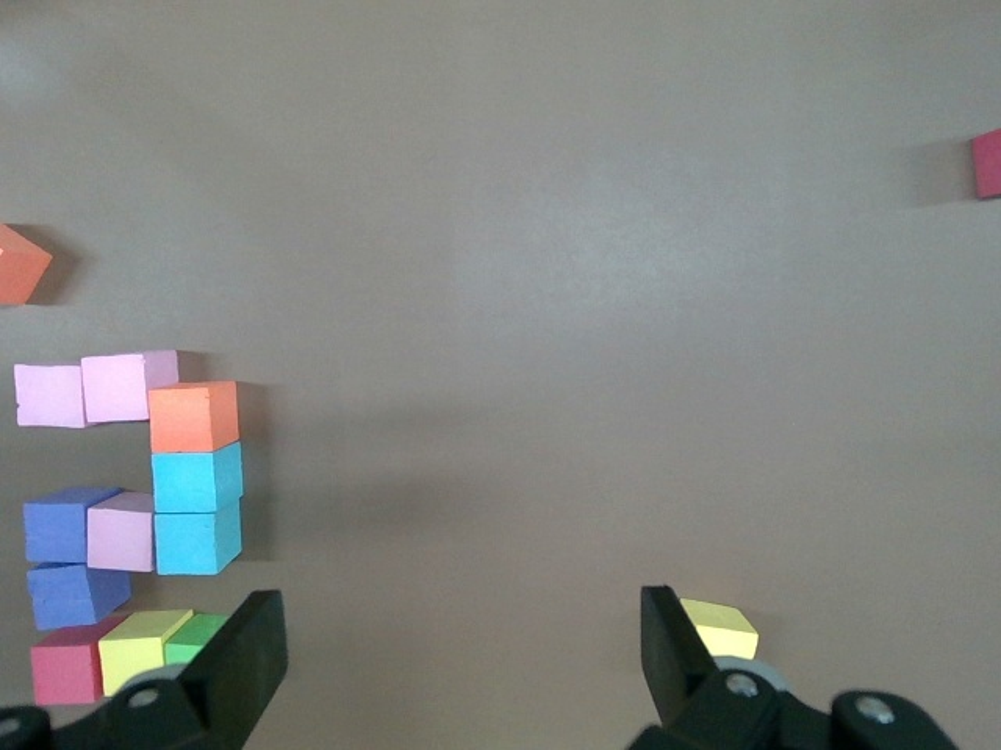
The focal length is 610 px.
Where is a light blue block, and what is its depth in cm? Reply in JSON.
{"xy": [193, 483], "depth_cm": 58.2}
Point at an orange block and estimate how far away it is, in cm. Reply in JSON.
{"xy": [193, 414], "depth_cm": 57.6}
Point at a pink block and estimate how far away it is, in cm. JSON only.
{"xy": [119, 382], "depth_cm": 56.7}
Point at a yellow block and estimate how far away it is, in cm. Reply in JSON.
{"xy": [130, 649], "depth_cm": 59.5}
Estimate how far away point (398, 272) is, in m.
0.616
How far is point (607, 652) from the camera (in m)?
0.651
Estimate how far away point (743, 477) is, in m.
0.631
